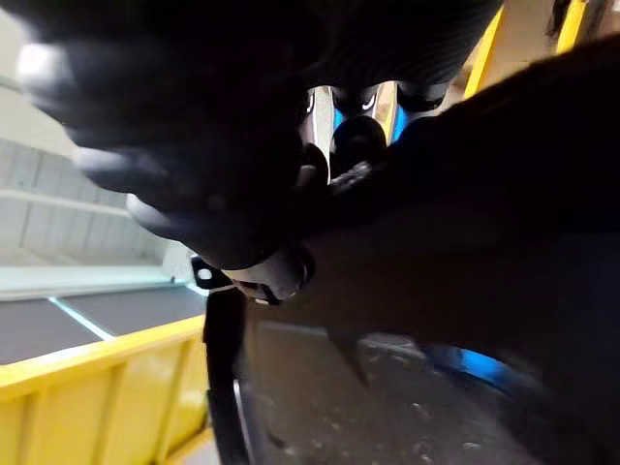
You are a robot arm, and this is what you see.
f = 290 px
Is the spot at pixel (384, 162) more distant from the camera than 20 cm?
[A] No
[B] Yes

A

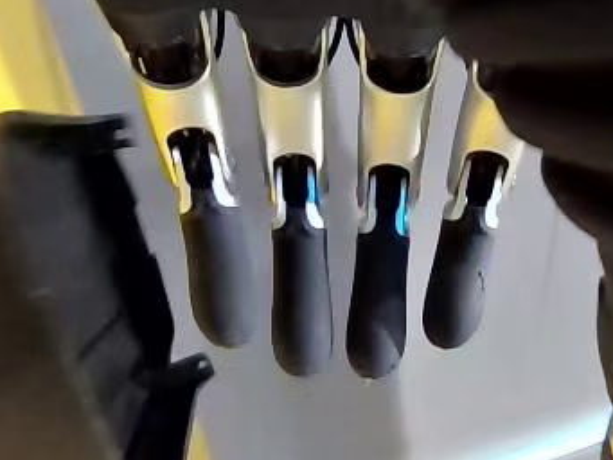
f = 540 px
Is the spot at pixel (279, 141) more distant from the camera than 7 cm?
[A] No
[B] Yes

B

